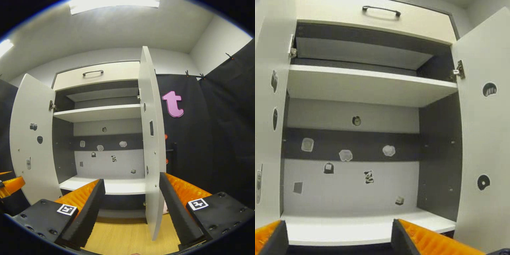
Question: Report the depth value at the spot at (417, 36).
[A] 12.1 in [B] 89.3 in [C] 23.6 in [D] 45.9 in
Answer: A

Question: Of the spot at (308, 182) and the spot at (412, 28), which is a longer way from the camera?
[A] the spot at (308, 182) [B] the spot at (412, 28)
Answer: A

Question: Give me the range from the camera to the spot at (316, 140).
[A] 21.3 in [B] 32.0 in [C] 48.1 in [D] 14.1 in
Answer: D

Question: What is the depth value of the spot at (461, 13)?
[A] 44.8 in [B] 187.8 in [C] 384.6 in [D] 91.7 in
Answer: A

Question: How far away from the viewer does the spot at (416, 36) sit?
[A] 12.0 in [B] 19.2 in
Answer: A

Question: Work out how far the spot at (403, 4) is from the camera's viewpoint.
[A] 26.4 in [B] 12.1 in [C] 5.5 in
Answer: B

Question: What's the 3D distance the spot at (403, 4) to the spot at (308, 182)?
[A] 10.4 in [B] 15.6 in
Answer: B

